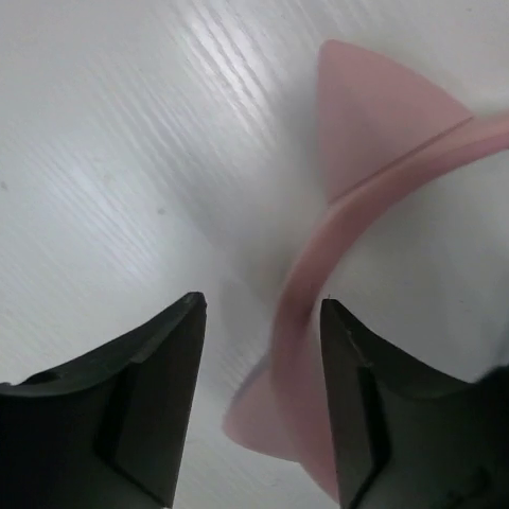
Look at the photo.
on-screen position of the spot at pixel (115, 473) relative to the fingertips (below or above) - Below.
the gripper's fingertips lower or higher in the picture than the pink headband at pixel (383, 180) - Lower.
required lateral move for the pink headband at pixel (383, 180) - Right.
